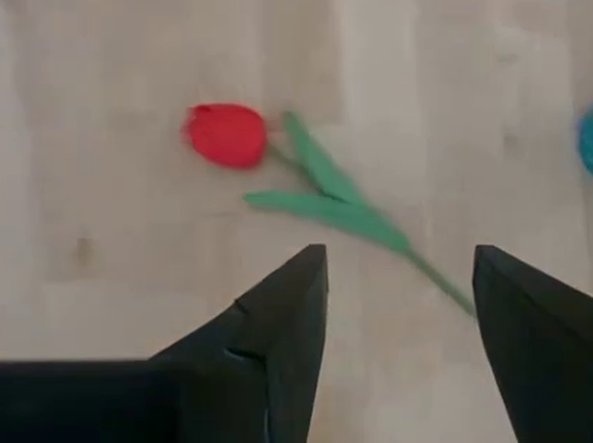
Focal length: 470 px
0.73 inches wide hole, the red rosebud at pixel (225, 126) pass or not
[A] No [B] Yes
A
